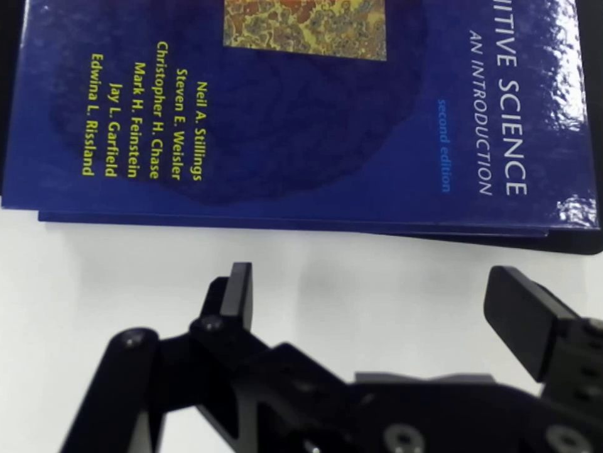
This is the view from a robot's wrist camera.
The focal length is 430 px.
(1) Check: the surface at 601,111 nearer than 20 cm to camera?
Solution: No
(2) What's the depth to the surface at 363,241? In centimeters, please.
Solution: 22.5
(3) How far is the surface at 505,359 from me, looking through this camera? In centimeters, please.
Solution: 23.3
(4) How far does the camera sit from the surface at 348,26? In centimeters, please.
Solution: 19.6
(5) What distance is there between the surface at 601,111 and the surface at 235,69? In centimeters, please.
Solution: 22.8
